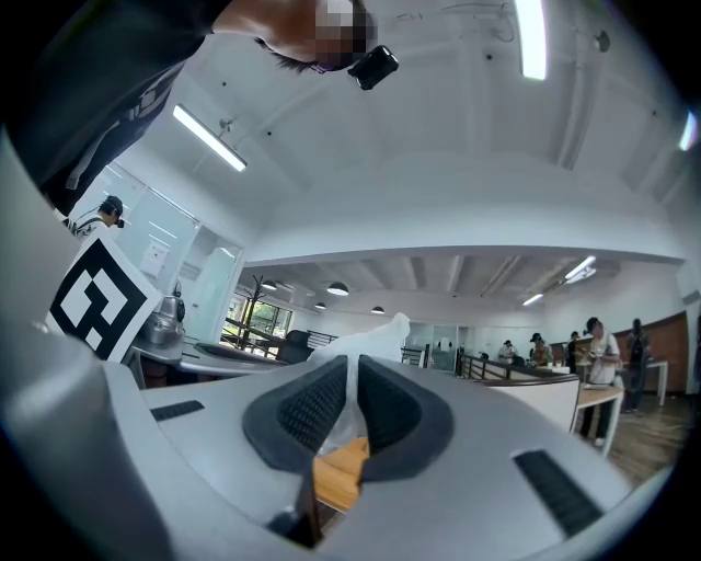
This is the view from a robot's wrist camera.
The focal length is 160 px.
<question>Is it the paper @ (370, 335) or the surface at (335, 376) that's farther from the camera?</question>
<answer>the paper @ (370, 335)</answer>
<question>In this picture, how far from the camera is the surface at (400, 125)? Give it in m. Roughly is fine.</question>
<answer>1.42 meters</answer>
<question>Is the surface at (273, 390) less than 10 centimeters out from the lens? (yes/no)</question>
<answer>yes</answer>
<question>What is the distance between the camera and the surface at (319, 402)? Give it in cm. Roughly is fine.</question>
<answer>7 centimeters</answer>
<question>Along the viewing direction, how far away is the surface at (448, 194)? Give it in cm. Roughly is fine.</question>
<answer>161 centimeters</answer>
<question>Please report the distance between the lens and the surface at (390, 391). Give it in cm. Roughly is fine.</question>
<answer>7 centimeters</answer>
